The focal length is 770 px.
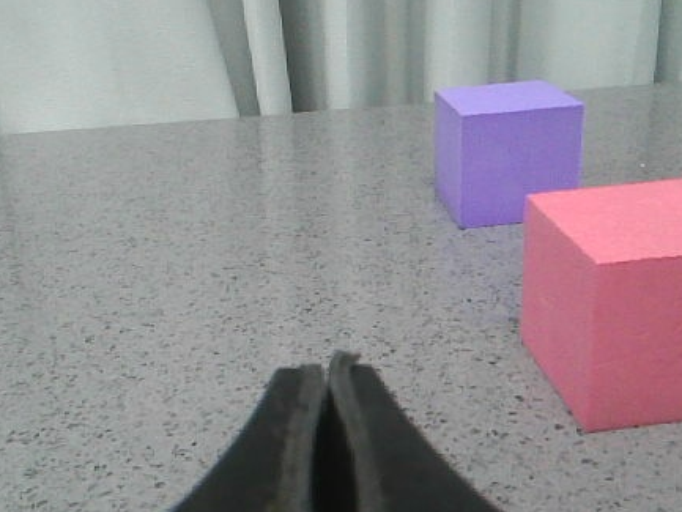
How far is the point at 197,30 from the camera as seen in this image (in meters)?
0.610

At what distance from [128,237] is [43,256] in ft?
0.144

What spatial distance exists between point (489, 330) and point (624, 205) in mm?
74

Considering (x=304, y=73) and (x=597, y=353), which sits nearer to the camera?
(x=597, y=353)

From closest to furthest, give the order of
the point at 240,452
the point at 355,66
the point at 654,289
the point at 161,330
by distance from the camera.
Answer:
the point at 240,452
the point at 654,289
the point at 161,330
the point at 355,66

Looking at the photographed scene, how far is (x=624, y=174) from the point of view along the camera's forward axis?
459 mm

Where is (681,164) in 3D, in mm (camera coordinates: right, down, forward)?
(203, -55, 468)

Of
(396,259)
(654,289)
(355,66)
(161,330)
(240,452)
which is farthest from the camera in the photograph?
(355,66)

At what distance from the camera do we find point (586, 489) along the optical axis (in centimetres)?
22.3

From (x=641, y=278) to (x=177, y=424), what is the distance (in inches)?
6.06

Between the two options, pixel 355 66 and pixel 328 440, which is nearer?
pixel 328 440

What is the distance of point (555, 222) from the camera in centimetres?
25.1

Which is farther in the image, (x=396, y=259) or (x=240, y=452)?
(x=396, y=259)

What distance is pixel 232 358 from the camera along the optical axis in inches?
11.66

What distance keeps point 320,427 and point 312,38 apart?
0.580m

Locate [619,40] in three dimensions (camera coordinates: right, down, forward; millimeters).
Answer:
(229, -178, 642)

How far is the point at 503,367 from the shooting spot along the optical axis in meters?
0.281

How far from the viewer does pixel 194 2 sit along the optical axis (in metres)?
0.602

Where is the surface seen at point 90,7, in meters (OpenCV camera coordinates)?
(-0.194, -0.193, 0.593)

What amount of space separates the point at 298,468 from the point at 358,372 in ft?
0.098

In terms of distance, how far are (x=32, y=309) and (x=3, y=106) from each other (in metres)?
0.343

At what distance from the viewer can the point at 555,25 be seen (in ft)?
2.128

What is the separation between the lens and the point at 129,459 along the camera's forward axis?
9.66 inches
